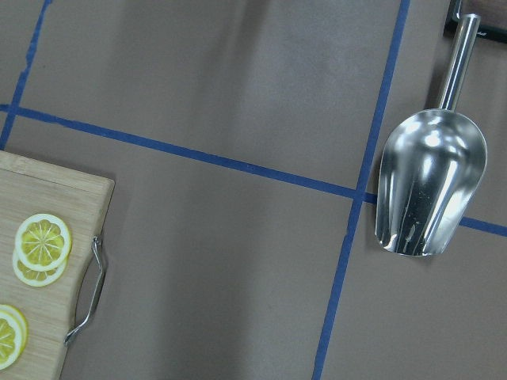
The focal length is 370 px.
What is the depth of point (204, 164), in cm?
39.9
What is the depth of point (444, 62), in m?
0.397
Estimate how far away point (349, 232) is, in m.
0.386
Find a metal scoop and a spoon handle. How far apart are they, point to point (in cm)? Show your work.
Metal scoop: pixel (436, 152), depth ≈ 34.4 cm
Spoon handle: pixel (469, 21), depth ≈ 34.9 cm
Gap across the image ≈ 13.1 cm
Depth gap = 34.9 − 34.4 = 0.5 cm
Distance = √(gap across the image² + depth gap²) = √(13.1² + 0.5²) = 13.1 cm
